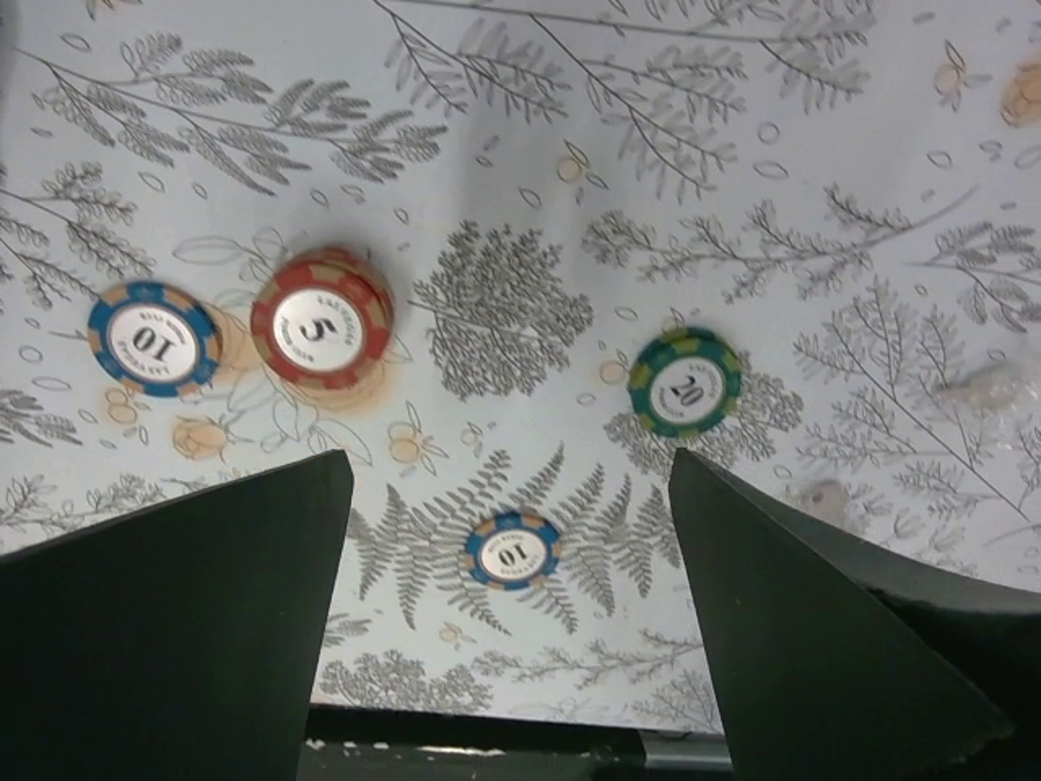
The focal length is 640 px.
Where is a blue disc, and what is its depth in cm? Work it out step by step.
Pixel: (153, 337)
Edges: (88, 339), (218, 339)
Span in the image = 218 − 88 = 130 px
Physical span ≈ 4.1 cm
Distance = focal length × physical span ÷ span in the image = 640 × 4.1 ÷ 130 = 20.2 cm
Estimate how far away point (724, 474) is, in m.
0.124
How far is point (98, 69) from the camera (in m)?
0.170
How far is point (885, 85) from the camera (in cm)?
19.0
